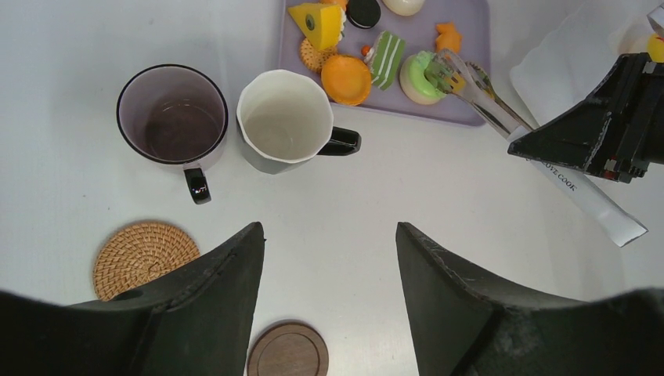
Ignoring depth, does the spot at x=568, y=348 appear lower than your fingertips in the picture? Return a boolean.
True
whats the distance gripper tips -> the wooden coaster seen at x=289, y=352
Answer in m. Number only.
0.278
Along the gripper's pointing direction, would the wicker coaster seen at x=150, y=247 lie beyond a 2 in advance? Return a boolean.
True
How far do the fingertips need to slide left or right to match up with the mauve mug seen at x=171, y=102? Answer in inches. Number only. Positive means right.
-6.5
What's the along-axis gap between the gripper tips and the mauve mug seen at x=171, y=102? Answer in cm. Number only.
20.9
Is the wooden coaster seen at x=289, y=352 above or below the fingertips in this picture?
Below
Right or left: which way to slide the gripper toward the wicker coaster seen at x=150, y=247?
left
